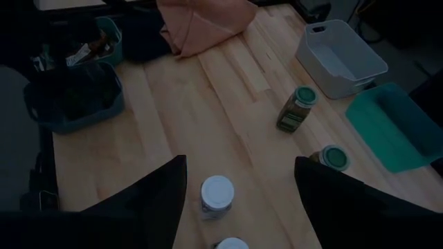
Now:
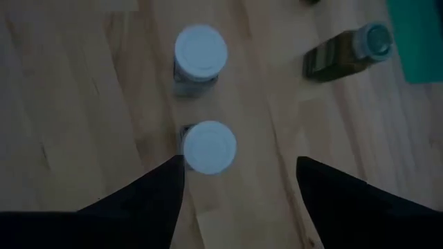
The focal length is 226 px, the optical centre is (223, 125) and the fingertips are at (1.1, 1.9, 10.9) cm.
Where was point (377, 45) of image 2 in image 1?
[335, 161]
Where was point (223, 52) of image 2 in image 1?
[231, 189]
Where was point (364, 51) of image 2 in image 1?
[328, 166]
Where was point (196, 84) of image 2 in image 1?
[218, 211]
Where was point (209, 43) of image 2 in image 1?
[221, 185]
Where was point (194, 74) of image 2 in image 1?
[215, 207]
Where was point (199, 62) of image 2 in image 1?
[217, 199]
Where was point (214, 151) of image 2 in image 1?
out of view
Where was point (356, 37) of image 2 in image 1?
[320, 155]
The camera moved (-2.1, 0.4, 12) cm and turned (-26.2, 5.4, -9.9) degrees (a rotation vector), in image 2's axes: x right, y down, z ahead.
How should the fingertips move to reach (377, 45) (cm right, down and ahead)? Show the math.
In image 1: (335, 161)
Lens distortion: small
Corrected for the turn = (335, 161) rotated by (26.2, -5.4, 9.9) degrees = (312, 73)
Parallax in x = 312 − 377 = -65 px
Pixels from centre = 312 − 223 = 89 px
Depth = (focal length × move right − pixels from centre × move ahead) / parallax = (226 × (-2.1) − 89 × 12) / (-65) = (-474.6 − 1068) / (-65) = -1542.6 / (-65) = 23.7 cm
Right of the camera ≈ 16.4 cm
Down from the camera ≈ -8.5 cm
Offset = (right, down, depth) − fingertips = (16.4, -8.5, 23.7) − (1.1, 1.9, 10.9) = (15.3, -10.4, 12.8) cm
Between the fingers? no
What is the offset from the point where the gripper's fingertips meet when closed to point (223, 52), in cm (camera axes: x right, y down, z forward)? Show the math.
In image 1: (231, 189)
Lens distortion: small
Corrected for the turn = (231, 189) rotated by (26.2, -5.4, 9.9) degrees = (208, 83)
Parallax in y = 83 − 52 = 31 px
Pixels from centre = 83 − 125 = -42 px
Depth = (focal length × move down − pixels from centre × move ahead) / parallax = (226 × 0.4 − (-42) × 12) / 31 = (90.4 − (-504)) / 31 = 594.4 / 31 = 19.2 cm
Right of the camera = (x − centre x) × depth / focal length = (223 − 223) × 19.2 / 226 = 0.0 cm
Down from the camera = (y − centre y) × depth / focal length = (52 − 125) × 19.2 / 226 = -6.2 cm
Offset = (right, down, depth) − fingertips = (0.0, -6.2, 19.2) − (1.1, 1.9, 10.9) = (-1.1, -8.1, 8.3) cm
Between the fingers? no
